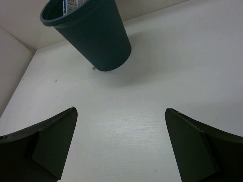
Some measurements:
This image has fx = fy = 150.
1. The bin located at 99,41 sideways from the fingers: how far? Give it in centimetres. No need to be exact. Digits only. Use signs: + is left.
6
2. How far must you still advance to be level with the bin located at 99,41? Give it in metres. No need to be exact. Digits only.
0.31
